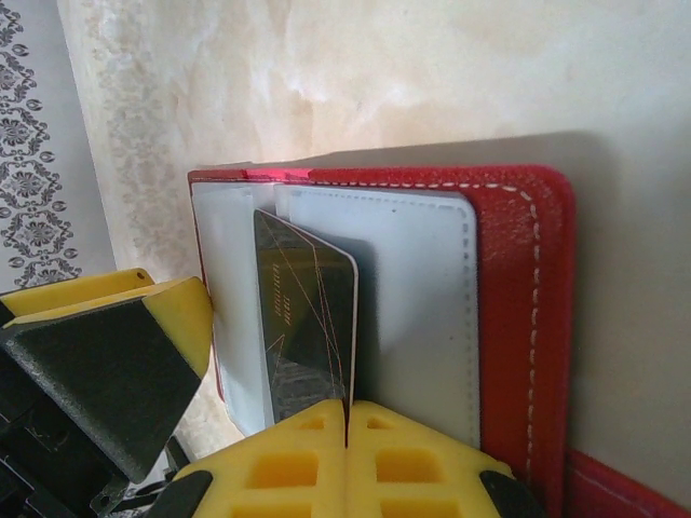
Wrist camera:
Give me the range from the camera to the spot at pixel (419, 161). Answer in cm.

Around 7.5 centimeters.

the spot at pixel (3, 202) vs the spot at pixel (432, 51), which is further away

Looks like the spot at pixel (3, 202).

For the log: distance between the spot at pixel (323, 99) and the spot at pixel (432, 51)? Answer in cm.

That's roughly 3.3 centimeters.

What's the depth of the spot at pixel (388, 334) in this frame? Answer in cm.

The depth is 8.4 centimeters.

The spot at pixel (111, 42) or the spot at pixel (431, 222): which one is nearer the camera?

It looks like the spot at pixel (431, 222) is nearer.

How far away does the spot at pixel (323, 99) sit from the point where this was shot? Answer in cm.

Close to 9.4 centimeters.

